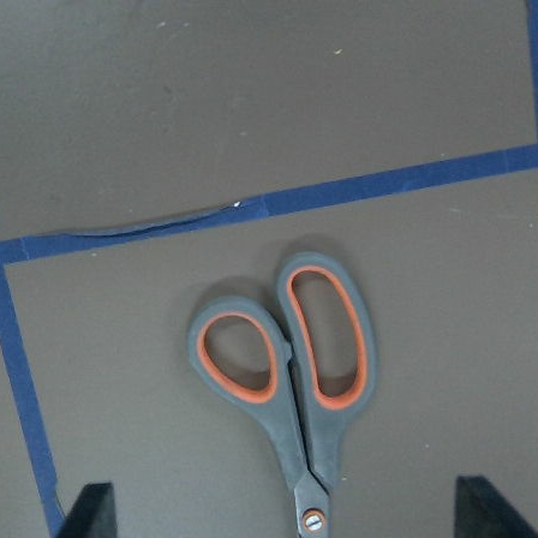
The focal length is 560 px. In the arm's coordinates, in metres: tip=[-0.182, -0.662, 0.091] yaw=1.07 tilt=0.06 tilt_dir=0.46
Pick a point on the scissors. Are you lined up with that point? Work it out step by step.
Scissors: pixel (300, 420)
Where the gripper would land: (261, 400)
Error right in the image ≈ 0.018 m
Error up in the image ≈ -0.012 m
Image right, in the arm's axes = (cos(yaw), sin(yaw)) = (cos(1.07), sin(1.07)) = (0.480, 0.877)
Image up, in the arm's axes = (-sin(yaw), cos(yaw)) = (-0.877, 0.480)
Move = error right × image right + error up × image up = 0.018 × (0.480, 0.877) + (-0.012) × (-0.877, 0.480) = (0.019, 0.010) m
Target = tip + move = (-0.182, -0.662) + (0.019, 0.010) = (-0.163, -0.652) m
Distance to move = √(0.019² + 0.010²) = 0.021 m
Lined up (within 0.02 m)? 0.021 ≥ 0.02, so no
